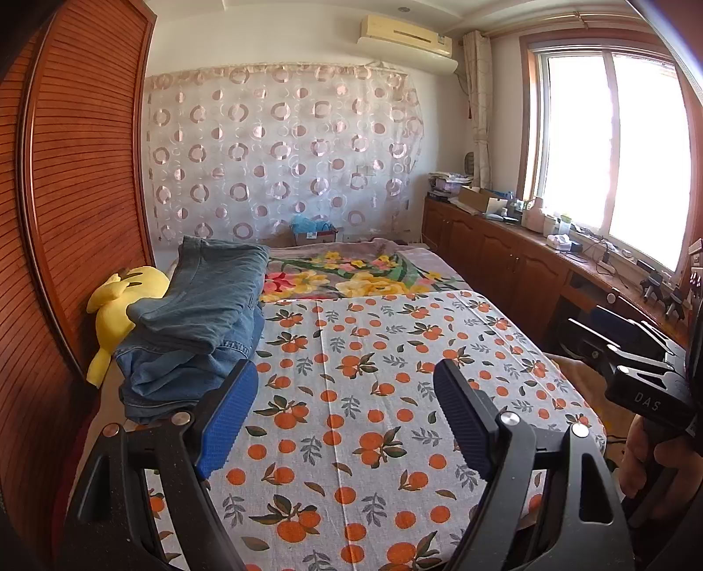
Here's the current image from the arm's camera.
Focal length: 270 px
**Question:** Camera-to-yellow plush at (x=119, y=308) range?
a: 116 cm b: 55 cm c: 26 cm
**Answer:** b

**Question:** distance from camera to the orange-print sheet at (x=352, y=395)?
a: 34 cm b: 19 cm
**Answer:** a

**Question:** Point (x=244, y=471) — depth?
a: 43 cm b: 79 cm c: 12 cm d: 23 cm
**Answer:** d

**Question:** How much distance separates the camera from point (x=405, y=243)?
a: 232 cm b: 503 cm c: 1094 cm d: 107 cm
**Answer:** a

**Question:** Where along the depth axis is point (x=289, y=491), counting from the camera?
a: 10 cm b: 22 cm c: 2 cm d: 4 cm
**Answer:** b

